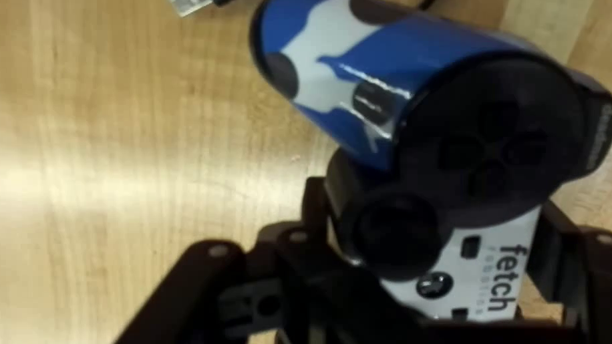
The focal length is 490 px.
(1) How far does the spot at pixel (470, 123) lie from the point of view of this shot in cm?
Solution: 10.8cm
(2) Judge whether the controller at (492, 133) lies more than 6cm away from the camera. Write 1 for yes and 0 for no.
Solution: 1
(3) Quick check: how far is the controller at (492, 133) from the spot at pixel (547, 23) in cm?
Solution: 7.4cm
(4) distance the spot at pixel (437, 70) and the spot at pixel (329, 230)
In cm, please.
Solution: 5.0cm
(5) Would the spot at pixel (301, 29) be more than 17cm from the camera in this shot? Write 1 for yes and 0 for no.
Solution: 0
